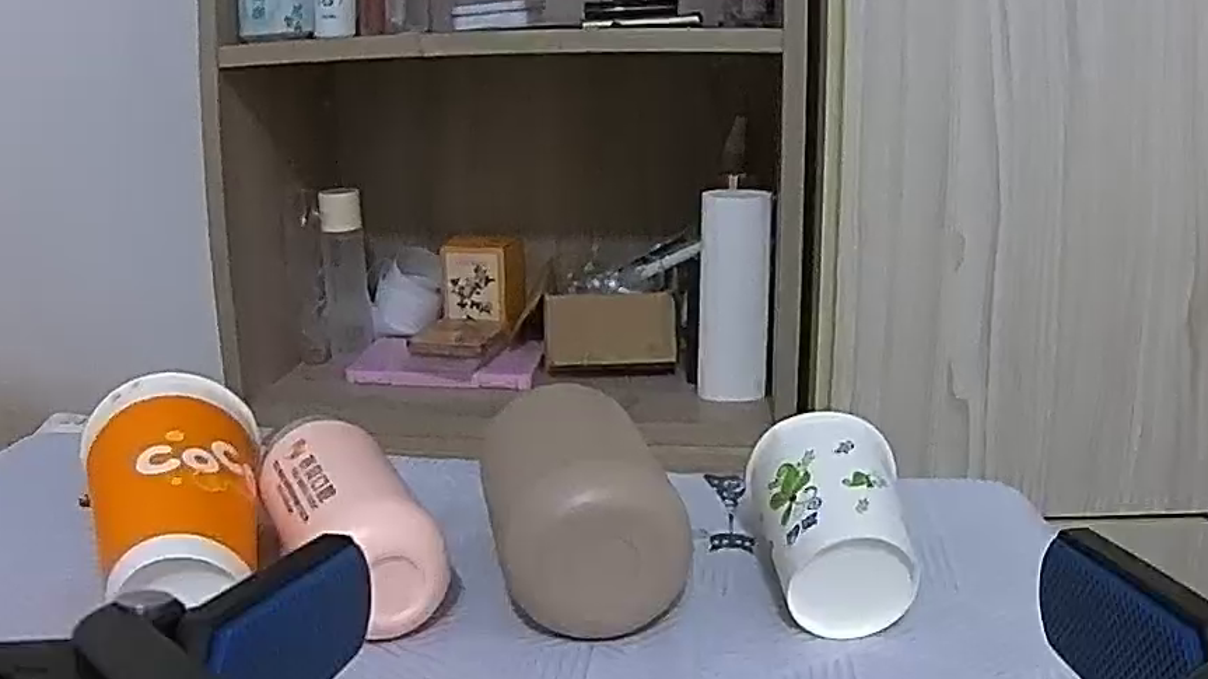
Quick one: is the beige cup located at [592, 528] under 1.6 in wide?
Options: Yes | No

No

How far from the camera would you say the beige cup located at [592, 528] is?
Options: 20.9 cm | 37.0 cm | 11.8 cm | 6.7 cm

37.0 cm

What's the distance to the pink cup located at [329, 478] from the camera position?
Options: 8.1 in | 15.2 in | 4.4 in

15.2 in

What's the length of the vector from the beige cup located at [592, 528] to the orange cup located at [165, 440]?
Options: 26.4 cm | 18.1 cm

18.1 cm

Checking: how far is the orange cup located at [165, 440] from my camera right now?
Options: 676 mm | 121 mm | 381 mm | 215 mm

381 mm

